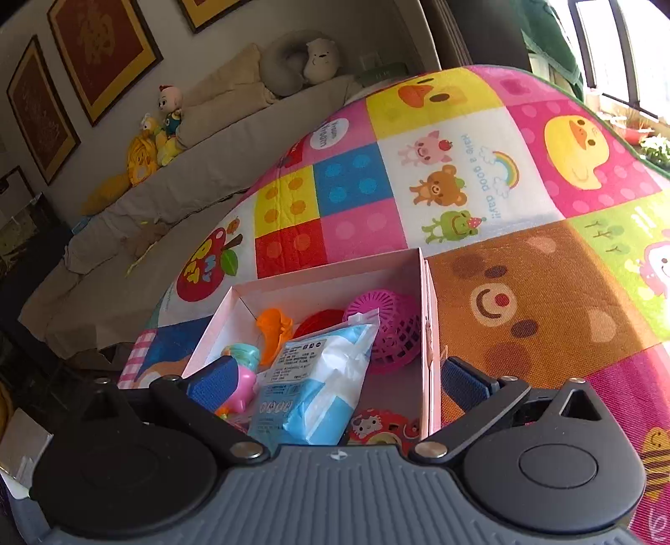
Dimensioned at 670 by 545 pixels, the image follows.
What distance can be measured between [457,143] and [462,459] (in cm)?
40.6

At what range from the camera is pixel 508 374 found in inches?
7.92

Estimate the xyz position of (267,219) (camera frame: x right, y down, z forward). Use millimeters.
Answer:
(-101, -90, 431)

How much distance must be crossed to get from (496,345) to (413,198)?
0.716ft

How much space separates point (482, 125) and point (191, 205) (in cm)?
127.4

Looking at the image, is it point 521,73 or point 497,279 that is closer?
point 497,279

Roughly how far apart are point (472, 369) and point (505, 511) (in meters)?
0.076

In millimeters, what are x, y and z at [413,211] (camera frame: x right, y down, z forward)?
(93, -88, 372)

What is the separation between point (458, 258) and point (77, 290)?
2.126 meters

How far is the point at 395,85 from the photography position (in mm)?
500

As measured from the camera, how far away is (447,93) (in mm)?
395

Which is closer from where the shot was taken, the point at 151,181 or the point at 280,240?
the point at 280,240

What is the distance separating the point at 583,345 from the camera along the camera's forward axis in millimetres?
184

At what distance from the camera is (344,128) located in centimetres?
45.0

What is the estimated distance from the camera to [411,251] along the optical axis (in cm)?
24.7

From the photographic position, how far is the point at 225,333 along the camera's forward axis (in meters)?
0.289

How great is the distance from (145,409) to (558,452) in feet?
0.358

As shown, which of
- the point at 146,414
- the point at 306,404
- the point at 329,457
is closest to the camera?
the point at 329,457

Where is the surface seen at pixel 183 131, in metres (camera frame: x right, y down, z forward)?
(-0.668, -0.653, 1.113)

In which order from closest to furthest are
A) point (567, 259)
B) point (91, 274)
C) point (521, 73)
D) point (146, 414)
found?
point (146, 414), point (567, 259), point (521, 73), point (91, 274)

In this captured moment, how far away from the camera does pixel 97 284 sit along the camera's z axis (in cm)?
128.5

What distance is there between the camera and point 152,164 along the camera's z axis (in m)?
1.305

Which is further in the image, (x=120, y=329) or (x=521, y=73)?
(x=120, y=329)
